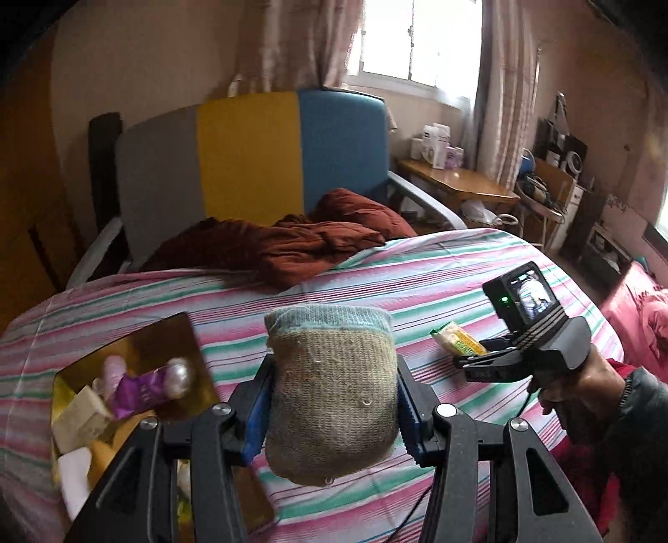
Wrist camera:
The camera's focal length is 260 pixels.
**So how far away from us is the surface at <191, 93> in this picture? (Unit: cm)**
74.2 centimeters

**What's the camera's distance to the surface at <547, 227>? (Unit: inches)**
58.8 inches

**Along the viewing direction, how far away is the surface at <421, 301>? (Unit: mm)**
428 millimeters

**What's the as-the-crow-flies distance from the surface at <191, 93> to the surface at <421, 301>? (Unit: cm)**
121.7 centimeters

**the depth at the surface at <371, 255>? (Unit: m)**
0.509 meters

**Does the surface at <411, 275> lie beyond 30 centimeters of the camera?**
Yes

